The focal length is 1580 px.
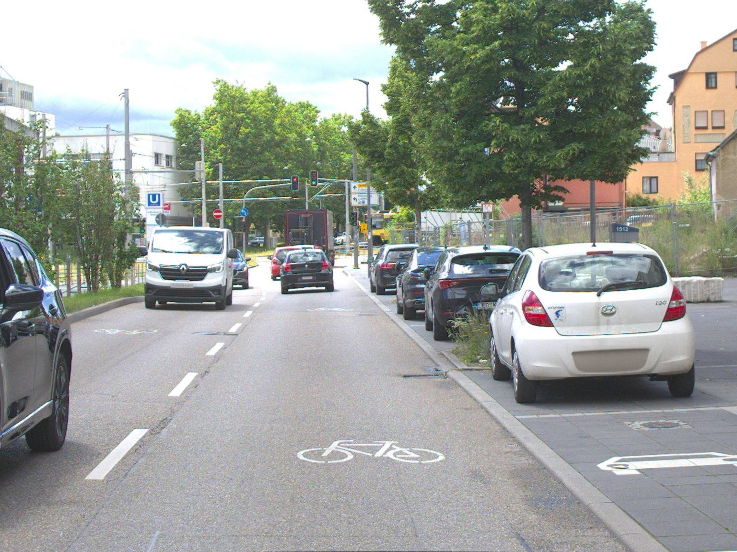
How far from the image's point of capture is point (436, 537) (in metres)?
8.48

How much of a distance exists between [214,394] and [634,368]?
4.42 metres

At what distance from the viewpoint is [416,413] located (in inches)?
581

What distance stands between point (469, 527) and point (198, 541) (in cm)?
154

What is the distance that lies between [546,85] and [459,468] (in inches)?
352

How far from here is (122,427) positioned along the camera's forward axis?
13.4 metres

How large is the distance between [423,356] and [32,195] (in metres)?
9.28

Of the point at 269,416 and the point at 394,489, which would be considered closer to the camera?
the point at 394,489

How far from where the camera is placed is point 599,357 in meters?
14.3

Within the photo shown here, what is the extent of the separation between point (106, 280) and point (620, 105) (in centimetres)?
2454

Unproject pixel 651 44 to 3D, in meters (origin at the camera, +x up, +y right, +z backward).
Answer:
(2.94, 3.62, -20.19)

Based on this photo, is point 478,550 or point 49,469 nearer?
point 478,550

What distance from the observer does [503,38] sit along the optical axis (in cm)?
1913

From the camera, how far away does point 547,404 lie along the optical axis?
15079 mm

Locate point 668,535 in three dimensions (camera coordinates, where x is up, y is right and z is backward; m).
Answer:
(-1.36, 1.58, -8.34)

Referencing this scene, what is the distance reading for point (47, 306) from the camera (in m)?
10.1

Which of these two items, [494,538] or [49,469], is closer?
[494,538]

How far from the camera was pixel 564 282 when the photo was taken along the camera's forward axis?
51.4 feet

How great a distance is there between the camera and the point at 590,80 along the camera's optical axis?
60.9 ft

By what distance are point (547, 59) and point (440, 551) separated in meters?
11.7

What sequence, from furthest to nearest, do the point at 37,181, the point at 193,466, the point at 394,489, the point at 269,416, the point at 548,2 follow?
the point at 37,181
the point at 548,2
the point at 269,416
the point at 193,466
the point at 394,489

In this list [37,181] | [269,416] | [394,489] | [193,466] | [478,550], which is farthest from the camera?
[37,181]

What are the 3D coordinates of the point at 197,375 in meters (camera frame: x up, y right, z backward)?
(-1.17, -2.02, -18.69)
